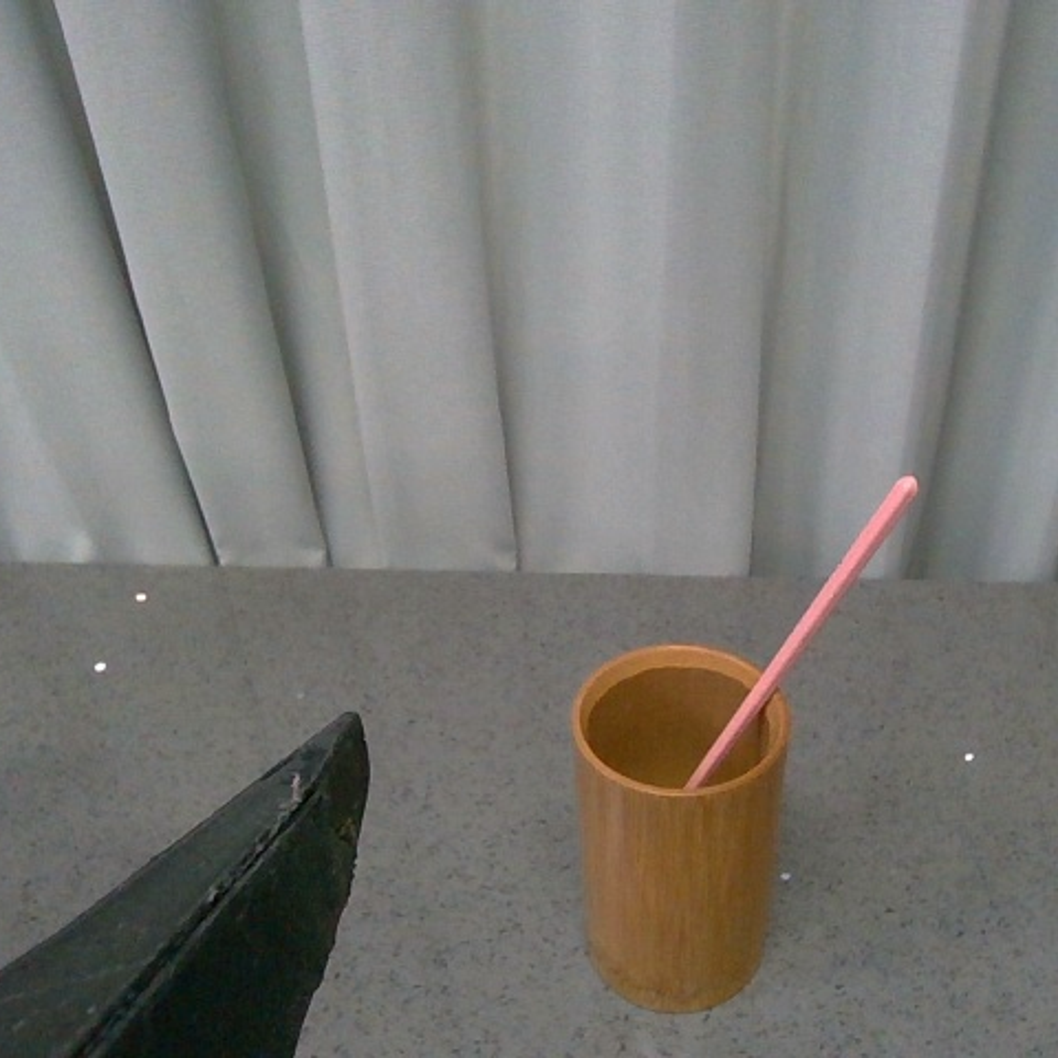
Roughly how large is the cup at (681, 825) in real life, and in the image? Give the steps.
Physical span ≈ 14.7 cm
Edges: (681, 646), (681, 1010)
Span in the image = 1010 − 646 = 364 px
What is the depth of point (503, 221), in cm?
54.2
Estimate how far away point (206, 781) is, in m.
0.469
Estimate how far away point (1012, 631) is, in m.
0.582
